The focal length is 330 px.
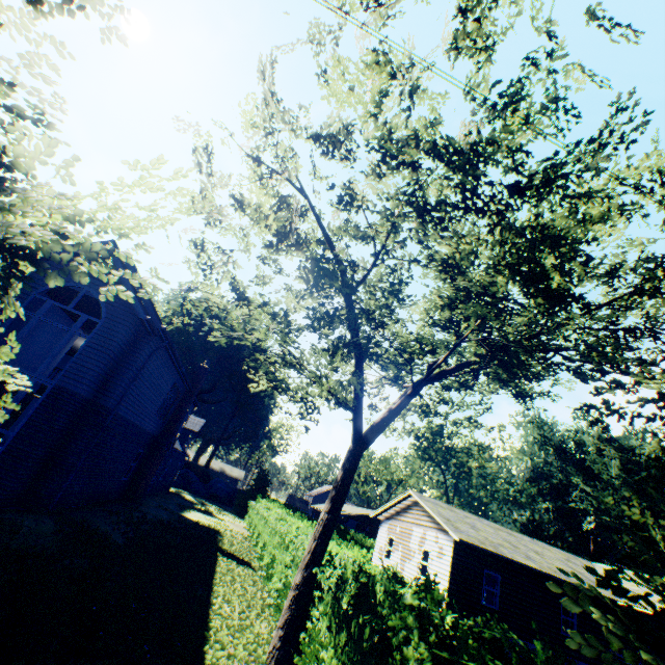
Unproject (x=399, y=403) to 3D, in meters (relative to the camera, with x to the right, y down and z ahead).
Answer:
(1.99, 2.11, 9.86)

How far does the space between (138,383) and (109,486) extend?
19.9ft

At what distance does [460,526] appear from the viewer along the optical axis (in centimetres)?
1972

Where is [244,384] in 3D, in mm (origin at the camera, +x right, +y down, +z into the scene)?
(-15406, 9207, 58344)

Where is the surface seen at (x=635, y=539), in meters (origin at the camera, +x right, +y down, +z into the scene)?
(2.80, 1.92, 3.07)

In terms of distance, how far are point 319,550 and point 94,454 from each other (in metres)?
9.74

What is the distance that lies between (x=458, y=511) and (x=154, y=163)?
2725 cm

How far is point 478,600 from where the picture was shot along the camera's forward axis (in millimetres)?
17625

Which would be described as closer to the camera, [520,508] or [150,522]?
[150,522]

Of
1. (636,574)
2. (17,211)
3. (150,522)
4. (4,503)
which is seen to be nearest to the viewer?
(17,211)

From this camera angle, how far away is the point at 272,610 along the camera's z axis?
9781mm

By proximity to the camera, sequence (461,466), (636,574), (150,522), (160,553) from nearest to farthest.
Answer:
(636,574) → (160,553) → (150,522) → (461,466)

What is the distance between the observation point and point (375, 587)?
19.5ft

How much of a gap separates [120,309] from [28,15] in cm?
1178

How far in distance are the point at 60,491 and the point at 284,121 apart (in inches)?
535

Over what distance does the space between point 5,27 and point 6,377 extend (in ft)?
7.72

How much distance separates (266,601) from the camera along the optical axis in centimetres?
1094

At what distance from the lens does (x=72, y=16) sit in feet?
7.55

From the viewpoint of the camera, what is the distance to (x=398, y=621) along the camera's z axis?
461 cm

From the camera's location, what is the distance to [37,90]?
3125 millimetres

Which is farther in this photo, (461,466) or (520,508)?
(520,508)

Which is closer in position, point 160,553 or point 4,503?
point 4,503

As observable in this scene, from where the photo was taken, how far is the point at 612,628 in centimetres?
199
